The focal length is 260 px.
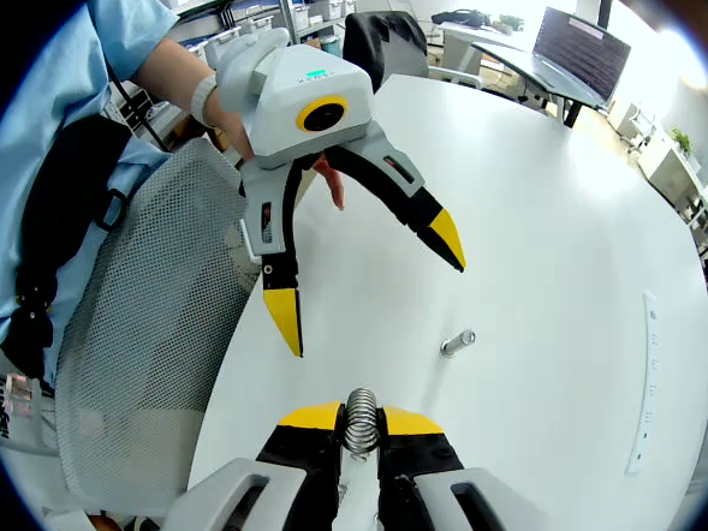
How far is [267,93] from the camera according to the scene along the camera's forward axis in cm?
9.2

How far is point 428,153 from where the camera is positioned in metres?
0.35

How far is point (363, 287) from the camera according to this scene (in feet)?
0.84

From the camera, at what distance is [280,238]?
5.89 inches

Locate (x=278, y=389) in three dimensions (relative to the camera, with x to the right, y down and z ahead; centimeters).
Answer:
(-7.3, 11.9, 21.6)

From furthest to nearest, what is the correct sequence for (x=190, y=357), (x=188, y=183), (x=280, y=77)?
(x=190, y=357) → (x=188, y=183) → (x=280, y=77)

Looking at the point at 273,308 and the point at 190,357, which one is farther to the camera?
the point at 190,357

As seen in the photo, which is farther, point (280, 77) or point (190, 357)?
point (190, 357)

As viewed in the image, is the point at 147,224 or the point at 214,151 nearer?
the point at 147,224

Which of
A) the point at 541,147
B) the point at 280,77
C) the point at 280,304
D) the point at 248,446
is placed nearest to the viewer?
the point at 280,77

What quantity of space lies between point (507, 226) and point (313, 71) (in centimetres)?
28.5

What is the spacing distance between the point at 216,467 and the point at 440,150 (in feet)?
1.68

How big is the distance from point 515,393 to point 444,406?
0.08 meters

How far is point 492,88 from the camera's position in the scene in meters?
1.96

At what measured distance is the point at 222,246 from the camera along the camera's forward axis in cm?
27.9

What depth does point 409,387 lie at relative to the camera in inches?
8.22

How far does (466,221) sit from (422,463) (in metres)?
0.28

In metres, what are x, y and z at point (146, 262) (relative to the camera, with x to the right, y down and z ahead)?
(-0.215, -0.008, 0.199)

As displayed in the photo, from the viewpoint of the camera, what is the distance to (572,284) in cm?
23.5

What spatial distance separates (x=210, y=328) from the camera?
0.27 m

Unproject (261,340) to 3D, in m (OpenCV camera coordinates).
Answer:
(-0.095, 0.076, 0.240)

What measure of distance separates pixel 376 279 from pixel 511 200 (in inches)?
8.90

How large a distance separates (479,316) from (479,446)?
0.13m
